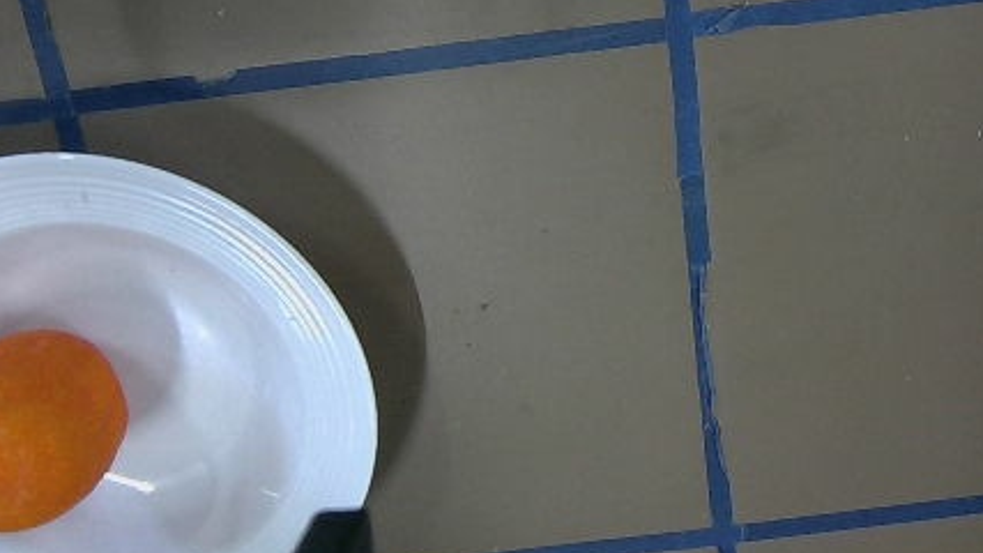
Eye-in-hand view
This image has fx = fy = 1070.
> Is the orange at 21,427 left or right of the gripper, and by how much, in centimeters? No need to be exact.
Looks like 23 cm to the left.
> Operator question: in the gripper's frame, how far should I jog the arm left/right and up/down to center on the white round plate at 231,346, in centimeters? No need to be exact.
It's 17 cm to the left and 6 cm down.
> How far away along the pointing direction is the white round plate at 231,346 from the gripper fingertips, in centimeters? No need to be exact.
I'd say 28 cm.
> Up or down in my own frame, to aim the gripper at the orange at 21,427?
For pointing at the orange at 21,427, the required vertical shift in the gripper's frame is down.
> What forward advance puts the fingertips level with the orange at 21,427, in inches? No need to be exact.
Looks like 9 in.
